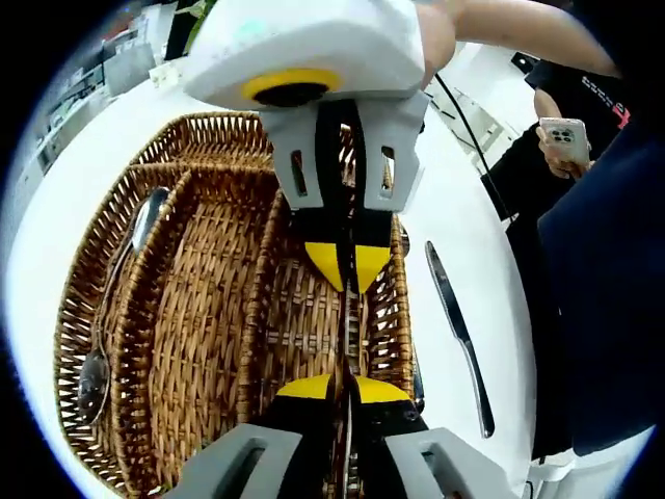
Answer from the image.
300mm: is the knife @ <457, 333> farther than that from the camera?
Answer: No
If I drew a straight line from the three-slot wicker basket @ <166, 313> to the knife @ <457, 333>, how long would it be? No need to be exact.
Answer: 249mm
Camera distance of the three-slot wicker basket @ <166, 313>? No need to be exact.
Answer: 118mm
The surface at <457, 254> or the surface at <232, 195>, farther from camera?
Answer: The surface at <457, 254>
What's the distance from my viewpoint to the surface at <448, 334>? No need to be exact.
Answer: 183mm
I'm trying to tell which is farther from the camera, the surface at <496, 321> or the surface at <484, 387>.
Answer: The surface at <496, 321>
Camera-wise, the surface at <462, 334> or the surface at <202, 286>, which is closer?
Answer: The surface at <202, 286>
